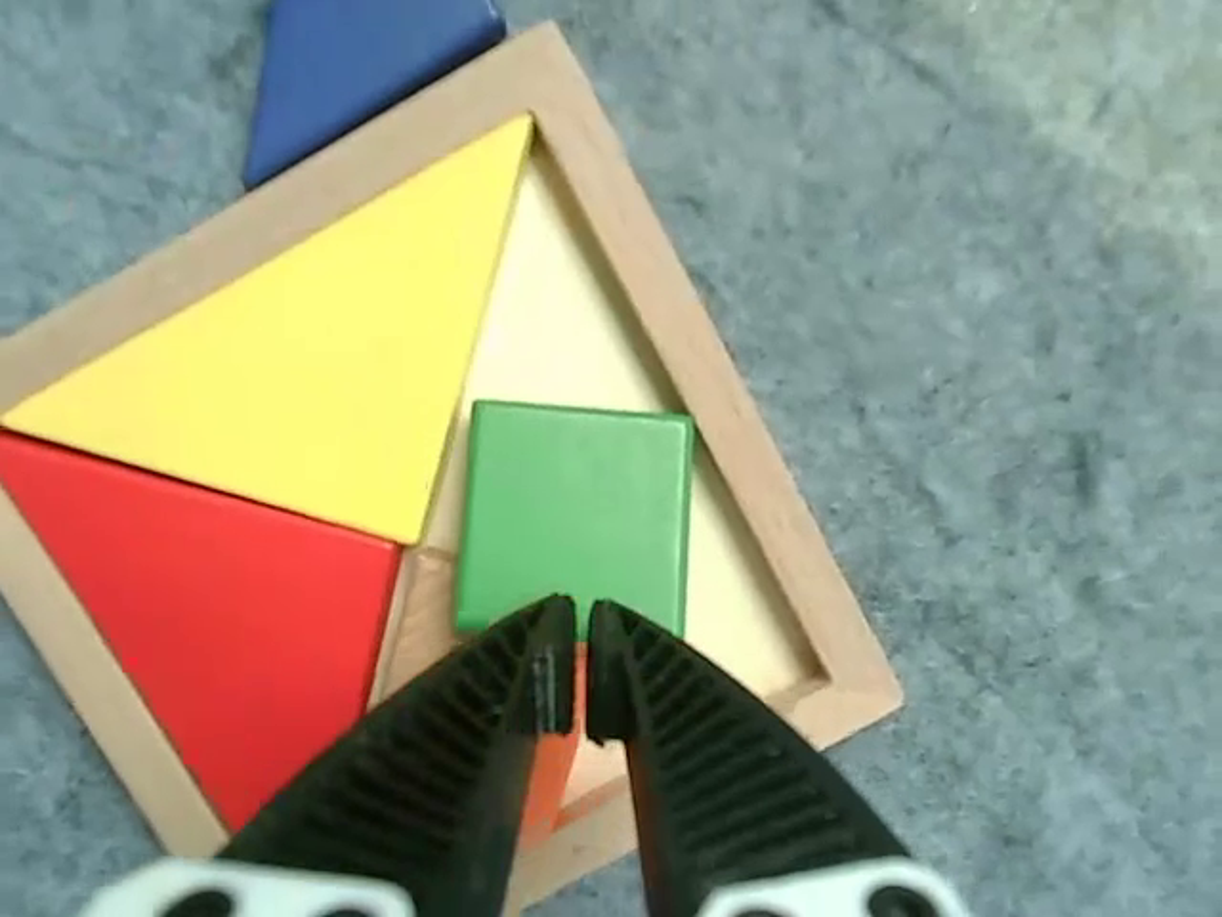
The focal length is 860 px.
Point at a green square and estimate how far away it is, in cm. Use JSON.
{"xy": [579, 495], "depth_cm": 13.4}
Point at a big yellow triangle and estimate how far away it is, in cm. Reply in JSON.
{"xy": [302, 390], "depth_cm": 13.5}
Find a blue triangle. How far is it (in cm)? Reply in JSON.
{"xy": [340, 58], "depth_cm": 13.0}
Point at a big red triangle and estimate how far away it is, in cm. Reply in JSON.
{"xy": [239, 612], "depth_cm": 13.7}
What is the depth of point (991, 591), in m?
0.149
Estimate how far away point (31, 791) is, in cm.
15.0
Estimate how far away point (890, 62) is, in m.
0.140
